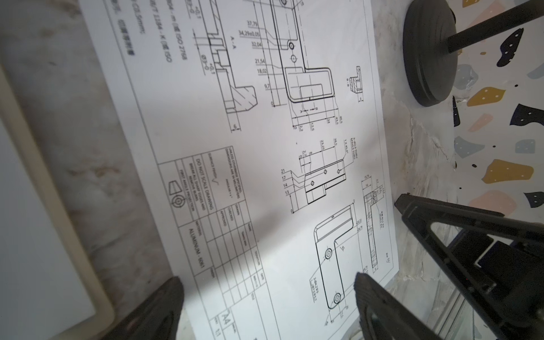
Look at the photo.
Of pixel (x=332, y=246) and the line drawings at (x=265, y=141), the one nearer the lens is the line drawings at (x=265, y=141).
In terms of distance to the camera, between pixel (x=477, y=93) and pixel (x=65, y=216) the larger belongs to pixel (x=477, y=93).
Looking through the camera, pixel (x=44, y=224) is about 2.8 inches away.
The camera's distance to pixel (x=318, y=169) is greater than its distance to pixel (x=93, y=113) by 2.8 inches.
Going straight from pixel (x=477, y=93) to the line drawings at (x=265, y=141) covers 16.0 inches.
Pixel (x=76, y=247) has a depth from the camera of 3.0 inches.
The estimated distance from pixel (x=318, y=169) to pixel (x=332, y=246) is 2.5 inches.
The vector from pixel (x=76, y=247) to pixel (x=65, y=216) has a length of 0.5 inches.
